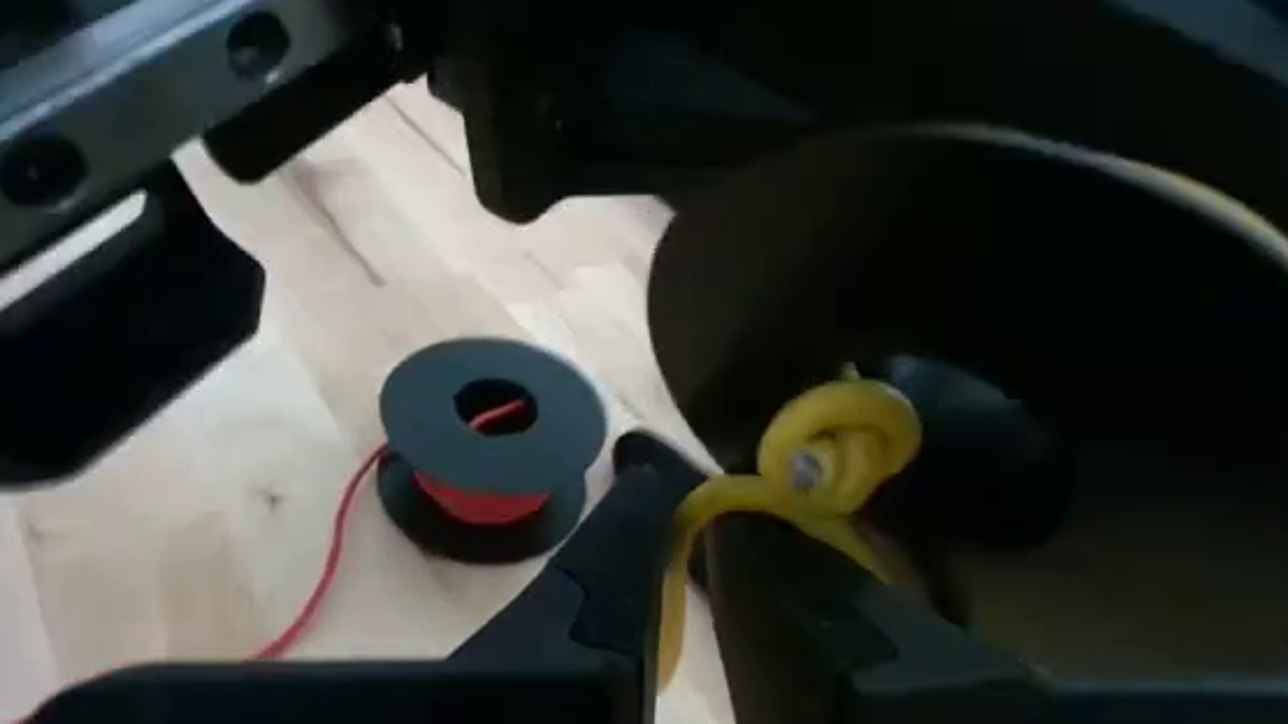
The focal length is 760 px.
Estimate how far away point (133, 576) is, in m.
0.195
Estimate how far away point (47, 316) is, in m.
0.078
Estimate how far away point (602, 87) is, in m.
0.085
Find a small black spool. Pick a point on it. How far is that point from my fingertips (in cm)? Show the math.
Where the fingertips would meet: at (689, 504), depth ≈ 10.9 cm
Small black spool: at (465, 374), depth ≈ 23.3 cm
Ahead = object depth - fingertip depth = 23.3 - 10.9 = 12.4 cm
Right of the fingertips ≈ -5.7 cm
Down from the fingertips ≈ -1.9 cm
Straight-line distance = √(ahead² + right² + down²) = √(12.4² + (-5.7)² + (-1.9)²) = 13.8 cm
